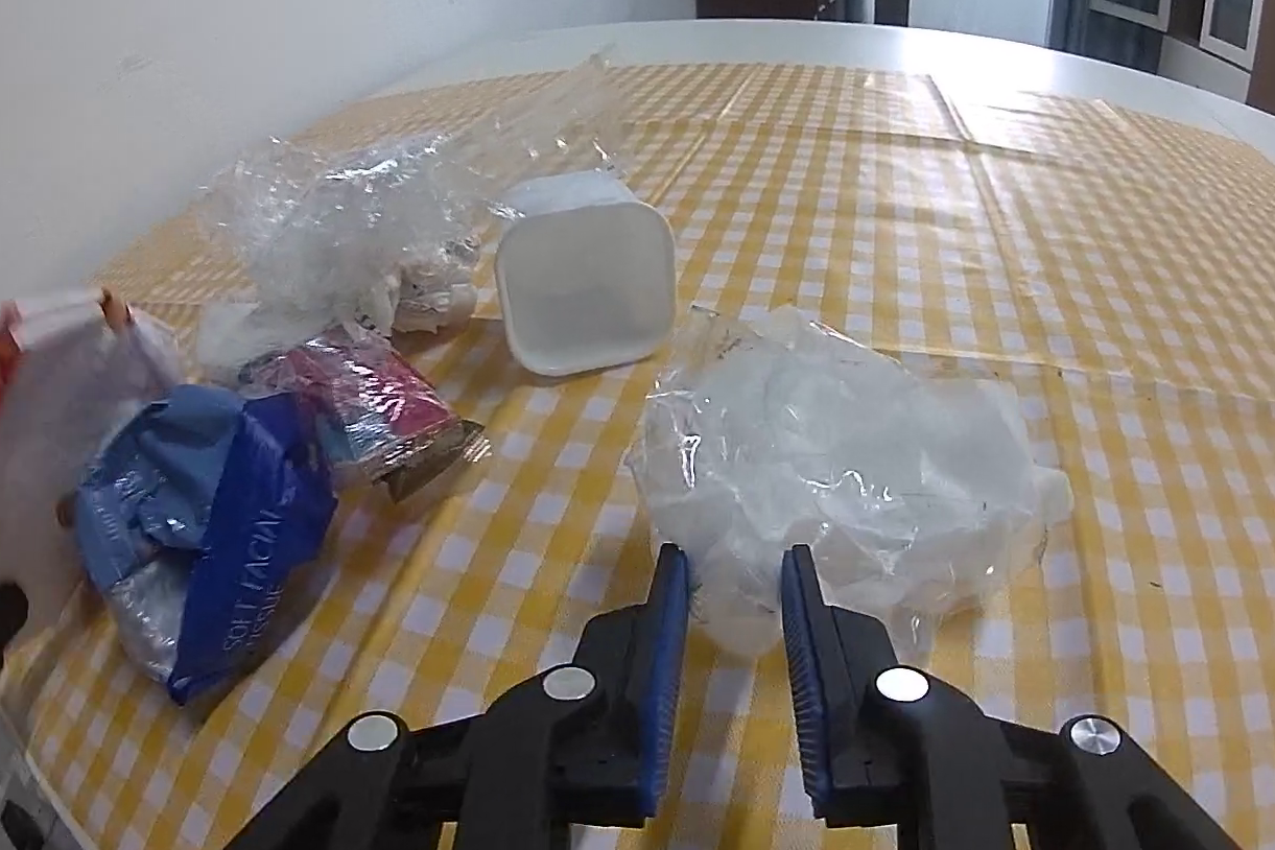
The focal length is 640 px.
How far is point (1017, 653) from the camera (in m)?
0.144
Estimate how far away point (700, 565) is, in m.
0.122
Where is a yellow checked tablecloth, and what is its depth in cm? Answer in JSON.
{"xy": [1155, 398], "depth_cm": 21.4}
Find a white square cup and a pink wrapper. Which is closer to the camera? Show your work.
White square cup: at (586, 283), depth ≈ 21.2 cm
Pink wrapper: at (382, 398), depth ≈ 15.1 cm
Depths: 15.1 < 21.2
Closer to the camera: pink wrapper
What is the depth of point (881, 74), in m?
0.594
